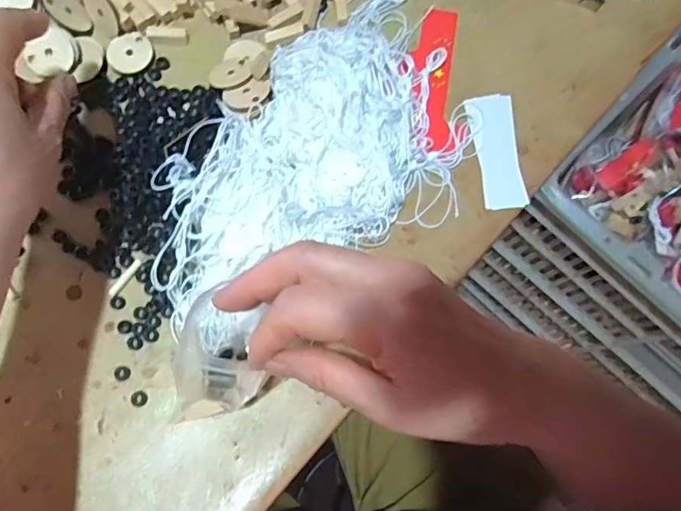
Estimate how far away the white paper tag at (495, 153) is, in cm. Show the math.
Edges: (486, 95), (506, 209)
True size: about 8.4 cm
Size in pixels = sqrt((506 - 486)^2 + (209 - 95)^2) = 116 px
Focal length: about 490 px
Distance = focal length * true size / size in pixels = 490 * 8.4 / 116 = 35.5 cm
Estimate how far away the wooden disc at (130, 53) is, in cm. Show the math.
Edges: (105, 53), (154, 53)
True size: about 3.7 cm
Size in pixels = 154 - 105 = 49 px
Distance = focal length * true size / size in pixels = 490 * 3.7 / 49 = 37.0 cm
